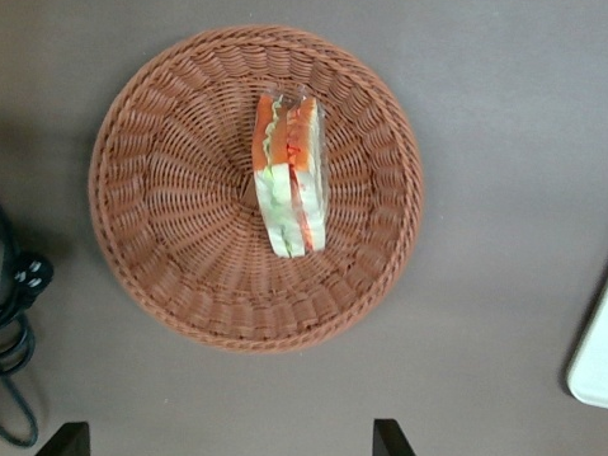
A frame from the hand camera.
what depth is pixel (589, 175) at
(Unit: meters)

0.50m

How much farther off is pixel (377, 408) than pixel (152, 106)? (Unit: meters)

0.13m

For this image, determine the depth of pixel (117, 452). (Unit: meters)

0.55m

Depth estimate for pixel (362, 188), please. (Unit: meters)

0.47m

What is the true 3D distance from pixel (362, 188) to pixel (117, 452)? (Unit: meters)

0.40m

